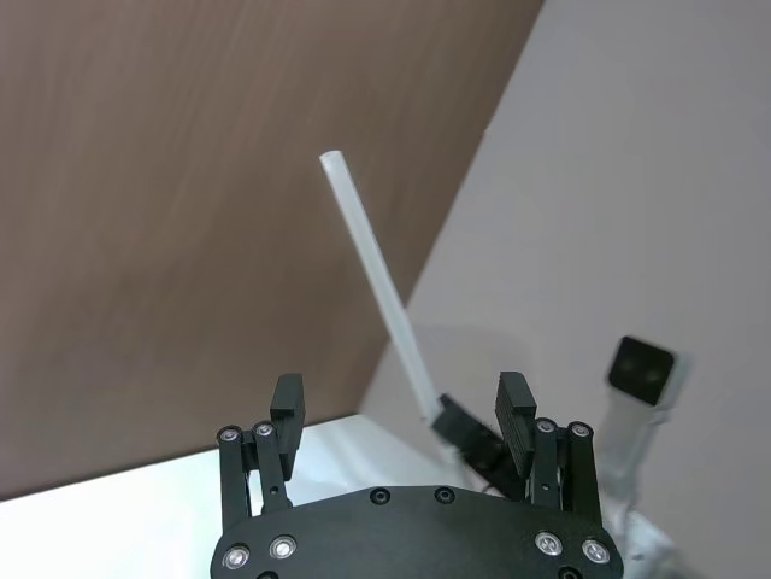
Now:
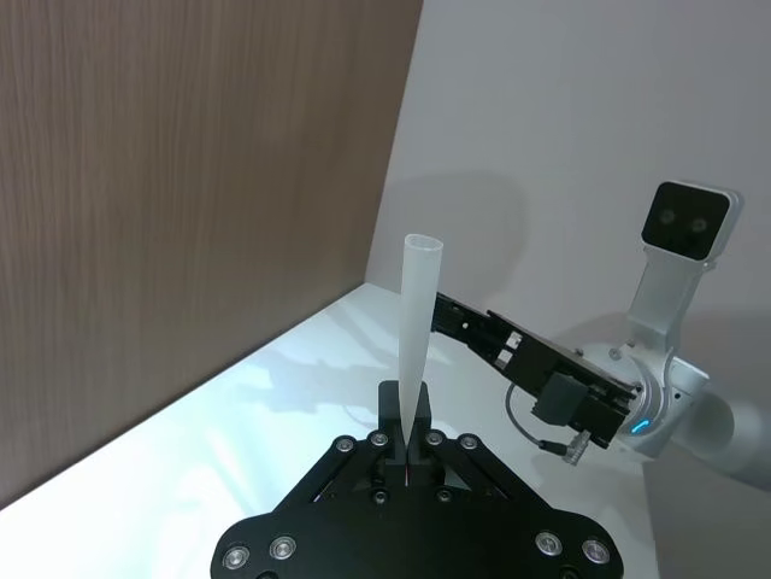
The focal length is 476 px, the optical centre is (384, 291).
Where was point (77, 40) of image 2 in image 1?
[194, 143]
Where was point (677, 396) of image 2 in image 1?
[638, 557]
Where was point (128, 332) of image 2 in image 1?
[137, 381]
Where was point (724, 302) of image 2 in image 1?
[712, 506]
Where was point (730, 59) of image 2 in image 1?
[711, 278]
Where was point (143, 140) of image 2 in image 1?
[212, 225]
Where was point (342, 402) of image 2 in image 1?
hidden
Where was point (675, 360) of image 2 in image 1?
[636, 516]
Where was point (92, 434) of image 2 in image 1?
[64, 473]
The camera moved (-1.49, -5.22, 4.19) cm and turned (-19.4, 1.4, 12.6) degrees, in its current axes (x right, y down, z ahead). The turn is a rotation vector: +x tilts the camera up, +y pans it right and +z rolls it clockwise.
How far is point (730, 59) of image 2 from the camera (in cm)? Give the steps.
In image 1: (711, 278)
Lens distortion: small
Without the rotation = (711, 278) rotated by (19.4, -1.4, -12.6) degrees = (695, 33)
Parallax in x = 695 − 730 = -35 px
Pixels from centre = 695 − 384 = 311 px
Depth = (focal length × move right − pixels from centre × move ahead) ÷ parallax = (476 × (-1.49) − 311 × 4.19) ÷ (-35) = (-709.24 − 1303.09) ÷ (-35) = -2012.33 ÷ (-35) = 57.5 cm
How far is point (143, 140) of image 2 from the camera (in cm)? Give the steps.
In image 1: (212, 225)
Lens distortion: small
Without the rotation = (212, 225) rotated by (19.4, -1.4, -12.6) degrees = (151, 93)
Parallax in y = 93 − 140 = -47 px
Pixels from centre = 93 − 291 = -198 px
Depth = (focal length × move down − pixels from centre × move ahead) ÷ parallax = (476 × (-5.22) − (-198) × 4.19) ÷ (-47) = (-2484.72 − (-829.62)) ÷ (-47) = -1655.1 ÷ (-47) = 35.2 cm
